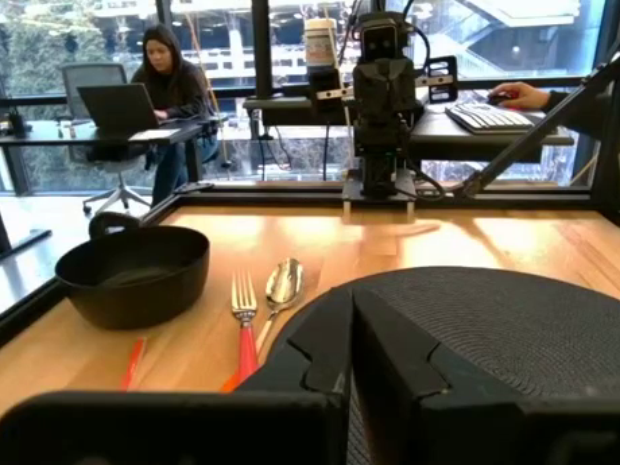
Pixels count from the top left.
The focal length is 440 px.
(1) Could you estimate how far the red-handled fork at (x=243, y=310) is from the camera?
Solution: Approx. 0.5 m.
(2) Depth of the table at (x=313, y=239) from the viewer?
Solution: Approx. 0.7 m.
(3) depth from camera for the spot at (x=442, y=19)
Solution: Approx. 2.9 m.
